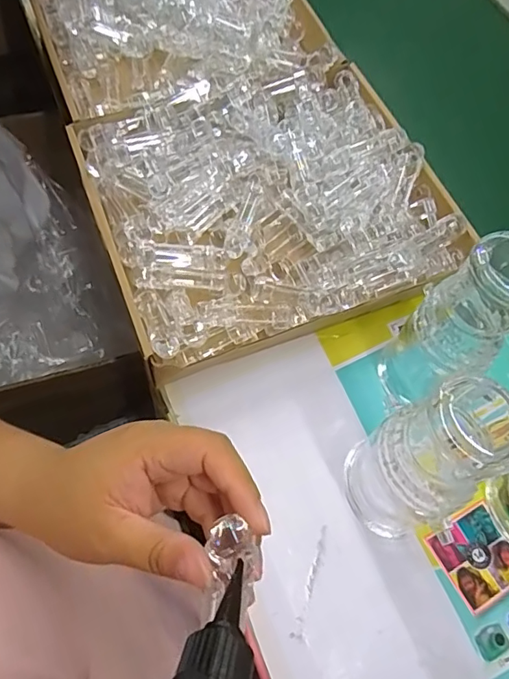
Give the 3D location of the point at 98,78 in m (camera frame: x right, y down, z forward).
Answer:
(-0.180, -0.302, 0.598)

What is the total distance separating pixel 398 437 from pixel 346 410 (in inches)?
4.96

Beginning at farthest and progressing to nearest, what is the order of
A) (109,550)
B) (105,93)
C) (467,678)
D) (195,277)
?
(105,93) > (195,277) > (467,678) > (109,550)

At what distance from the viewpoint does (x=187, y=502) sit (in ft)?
0.853

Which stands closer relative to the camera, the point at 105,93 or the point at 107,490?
the point at 107,490

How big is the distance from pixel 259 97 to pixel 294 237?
0.481ft

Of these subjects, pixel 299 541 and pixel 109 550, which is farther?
pixel 299 541

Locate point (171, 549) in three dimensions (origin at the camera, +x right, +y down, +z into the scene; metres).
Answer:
(-0.035, 0.090, 0.221)

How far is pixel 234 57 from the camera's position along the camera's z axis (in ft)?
1.885

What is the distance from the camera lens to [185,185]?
478 millimetres

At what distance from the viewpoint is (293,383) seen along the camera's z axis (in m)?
0.448

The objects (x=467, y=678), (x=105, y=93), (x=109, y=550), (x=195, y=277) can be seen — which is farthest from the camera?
(x=105, y=93)

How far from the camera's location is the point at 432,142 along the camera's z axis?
0.857 meters

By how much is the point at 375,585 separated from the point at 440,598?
50mm

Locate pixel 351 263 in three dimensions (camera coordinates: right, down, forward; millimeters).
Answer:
(84, -65, 446)

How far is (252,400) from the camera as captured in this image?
440 mm

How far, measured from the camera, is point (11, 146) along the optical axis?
1.918ft

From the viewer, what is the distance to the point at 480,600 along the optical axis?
386 mm

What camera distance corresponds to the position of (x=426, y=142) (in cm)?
86.1

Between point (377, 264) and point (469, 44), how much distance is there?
0.513m

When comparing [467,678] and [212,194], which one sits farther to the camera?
[212,194]

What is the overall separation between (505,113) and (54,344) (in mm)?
753

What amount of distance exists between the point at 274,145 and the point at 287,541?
359 mm
